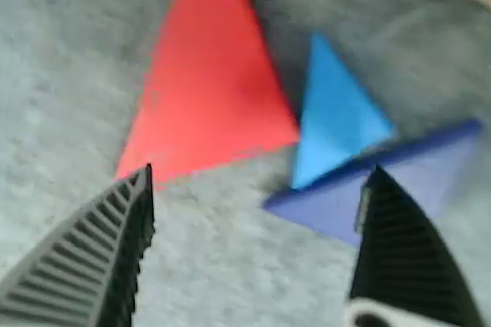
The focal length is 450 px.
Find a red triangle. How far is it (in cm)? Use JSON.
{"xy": [209, 82], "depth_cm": 14.4}
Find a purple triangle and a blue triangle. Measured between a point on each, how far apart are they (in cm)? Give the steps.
Purple triangle: pixel (426, 165), depth ≈ 13.7 cm
Blue triangle: pixel (335, 117), depth ≈ 13.7 cm
Offset in the image plane ≈ 3.1 cm
Depth offset = 13.7 − 13.7 = 0.0 cm
Distance = √(offset in the image plane² + depth offset²) = √(3.1² + 0.0²) = 3.1 cm
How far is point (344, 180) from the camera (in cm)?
14.5
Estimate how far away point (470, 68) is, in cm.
13.2
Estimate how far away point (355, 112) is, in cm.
13.5
